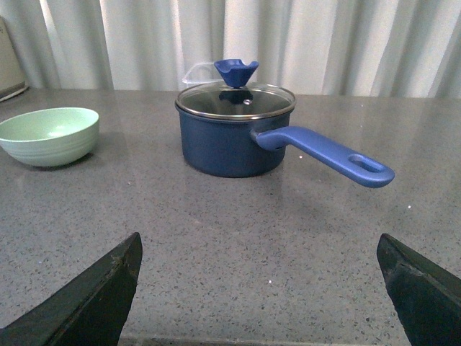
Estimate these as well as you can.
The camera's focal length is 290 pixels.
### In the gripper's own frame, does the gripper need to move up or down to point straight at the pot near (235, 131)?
down

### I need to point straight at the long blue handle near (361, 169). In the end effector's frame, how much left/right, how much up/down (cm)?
9.4 centimetres right, then 3.7 centimetres down

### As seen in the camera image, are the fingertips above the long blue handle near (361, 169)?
no

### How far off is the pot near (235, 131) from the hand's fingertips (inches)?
10.4 inches

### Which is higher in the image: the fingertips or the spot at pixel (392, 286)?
the fingertips

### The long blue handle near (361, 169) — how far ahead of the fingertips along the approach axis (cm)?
12.1 centimetres

